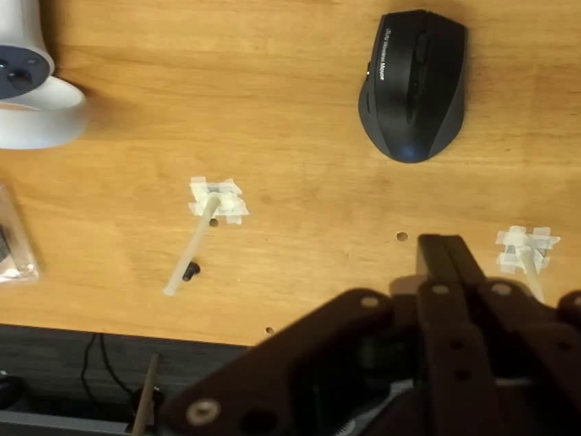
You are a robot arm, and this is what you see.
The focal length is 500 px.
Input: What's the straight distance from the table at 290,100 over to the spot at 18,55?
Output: 17.8cm.
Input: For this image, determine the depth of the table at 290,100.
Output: 35.9cm.
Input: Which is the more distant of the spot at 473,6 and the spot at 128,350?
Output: The spot at 128,350.
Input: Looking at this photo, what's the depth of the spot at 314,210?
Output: 41.0cm.
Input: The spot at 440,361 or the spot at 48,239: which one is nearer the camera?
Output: The spot at 440,361.
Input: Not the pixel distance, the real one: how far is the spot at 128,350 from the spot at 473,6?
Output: 172.9cm.
